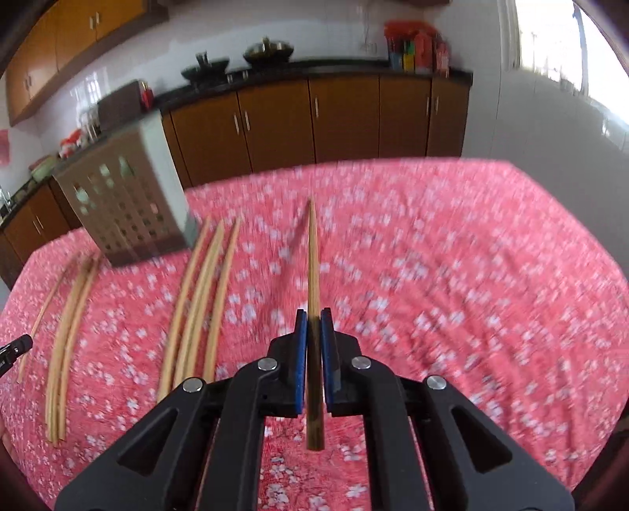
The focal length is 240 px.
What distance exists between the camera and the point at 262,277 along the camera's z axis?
0.195m

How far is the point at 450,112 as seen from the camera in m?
1.205

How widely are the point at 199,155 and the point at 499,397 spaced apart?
4.574 feet

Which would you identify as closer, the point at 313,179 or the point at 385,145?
the point at 313,179

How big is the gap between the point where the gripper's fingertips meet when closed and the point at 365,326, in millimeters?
44

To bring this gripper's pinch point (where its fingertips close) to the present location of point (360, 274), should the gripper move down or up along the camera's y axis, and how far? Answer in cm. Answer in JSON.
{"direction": "up", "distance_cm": 2.1}

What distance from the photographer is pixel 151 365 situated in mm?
135

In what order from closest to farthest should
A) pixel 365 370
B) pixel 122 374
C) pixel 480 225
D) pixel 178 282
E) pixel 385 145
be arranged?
pixel 365 370 → pixel 122 374 → pixel 178 282 → pixel 480 225 → pixel 385 145

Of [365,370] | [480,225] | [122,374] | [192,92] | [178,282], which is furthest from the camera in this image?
[192,92]

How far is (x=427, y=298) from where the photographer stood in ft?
0.543

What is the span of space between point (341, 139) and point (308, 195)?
113.7cm

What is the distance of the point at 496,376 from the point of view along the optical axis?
0.365 feet

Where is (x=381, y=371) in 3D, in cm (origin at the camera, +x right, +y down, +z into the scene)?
(2.1, 3.6, 6.7)

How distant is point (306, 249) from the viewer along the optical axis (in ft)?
0.706

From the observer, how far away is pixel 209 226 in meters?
0.254

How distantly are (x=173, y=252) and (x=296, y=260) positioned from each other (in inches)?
5.30

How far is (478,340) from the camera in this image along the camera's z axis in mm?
133

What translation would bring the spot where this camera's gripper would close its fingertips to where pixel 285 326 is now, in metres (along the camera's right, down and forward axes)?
(-0.021, 0.012, 0.031)

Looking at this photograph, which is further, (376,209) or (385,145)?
(385,145)

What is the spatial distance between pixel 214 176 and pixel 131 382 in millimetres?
1292

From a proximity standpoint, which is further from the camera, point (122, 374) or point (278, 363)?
point (122, 374)

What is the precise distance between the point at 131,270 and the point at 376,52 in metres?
1.991

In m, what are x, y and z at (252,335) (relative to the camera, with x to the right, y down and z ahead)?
(-0.042, 0.055, 0.157)

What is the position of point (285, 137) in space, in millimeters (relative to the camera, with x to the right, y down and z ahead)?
(-154, -624, 1177)

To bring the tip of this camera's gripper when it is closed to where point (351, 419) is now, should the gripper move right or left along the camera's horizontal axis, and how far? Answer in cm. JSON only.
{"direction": "right", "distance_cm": 2.0}

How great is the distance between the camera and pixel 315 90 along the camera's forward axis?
40.49 inches

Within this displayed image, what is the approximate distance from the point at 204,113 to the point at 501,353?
52.53 inches
